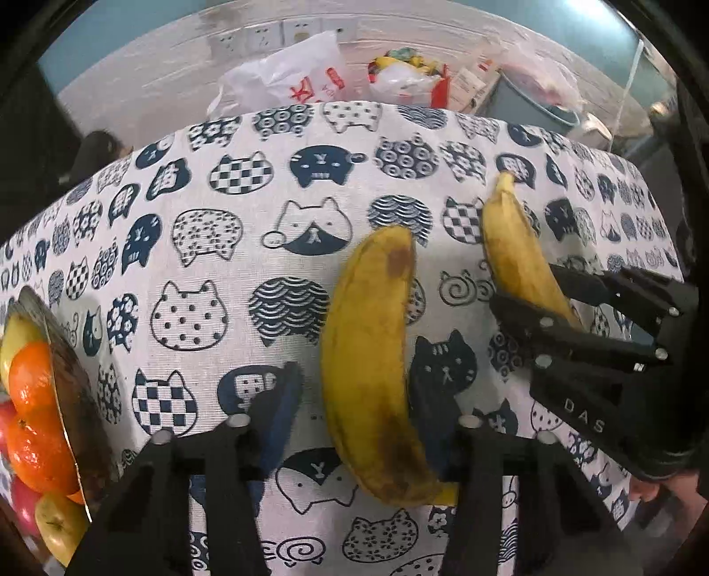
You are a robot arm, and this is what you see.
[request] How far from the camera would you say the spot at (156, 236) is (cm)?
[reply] 12.3
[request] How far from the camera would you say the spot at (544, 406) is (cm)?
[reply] 8.1
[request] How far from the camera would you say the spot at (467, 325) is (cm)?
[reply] 14.6
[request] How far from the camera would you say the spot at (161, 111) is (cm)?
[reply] 47.0
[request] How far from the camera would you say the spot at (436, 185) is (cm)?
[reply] 16.1
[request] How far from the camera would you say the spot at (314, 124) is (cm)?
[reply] 15.6
